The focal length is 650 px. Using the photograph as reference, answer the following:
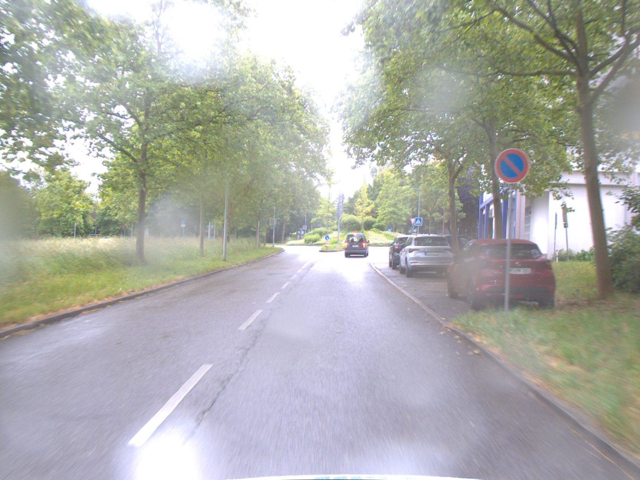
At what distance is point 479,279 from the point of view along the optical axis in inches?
522

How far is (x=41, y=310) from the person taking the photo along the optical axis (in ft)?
37.9

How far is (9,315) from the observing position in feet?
34.3

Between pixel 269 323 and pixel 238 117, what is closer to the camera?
pixel 269 323

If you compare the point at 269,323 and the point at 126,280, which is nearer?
the point at 269,323

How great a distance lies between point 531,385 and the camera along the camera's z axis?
257 inches

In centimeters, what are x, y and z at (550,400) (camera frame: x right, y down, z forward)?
(219, 145, 611)

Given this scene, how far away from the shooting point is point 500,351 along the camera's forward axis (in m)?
8.04

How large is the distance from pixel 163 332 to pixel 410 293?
825cm

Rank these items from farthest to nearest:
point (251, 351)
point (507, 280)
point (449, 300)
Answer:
point (449, 300) > point (507, 280) > point (251, 351)

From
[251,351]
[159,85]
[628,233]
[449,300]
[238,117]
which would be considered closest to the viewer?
[251,351]

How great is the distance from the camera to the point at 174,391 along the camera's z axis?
6.44 metres

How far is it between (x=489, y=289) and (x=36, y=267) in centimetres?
1269

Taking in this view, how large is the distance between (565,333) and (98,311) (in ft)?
30.1

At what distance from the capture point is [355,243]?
50779mm

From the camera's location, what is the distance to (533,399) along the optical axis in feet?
20.6

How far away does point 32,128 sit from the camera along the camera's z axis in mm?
14523

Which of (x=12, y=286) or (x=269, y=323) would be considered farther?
(x=12, y=286)

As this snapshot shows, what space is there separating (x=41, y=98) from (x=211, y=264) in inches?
606

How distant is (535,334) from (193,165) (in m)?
21.8

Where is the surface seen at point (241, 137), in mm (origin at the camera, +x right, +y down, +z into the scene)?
(-3237, -4057, 26804)

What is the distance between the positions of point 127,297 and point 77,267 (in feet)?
19.4

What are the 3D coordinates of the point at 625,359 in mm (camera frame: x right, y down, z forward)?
(3281, 1217, 6897)
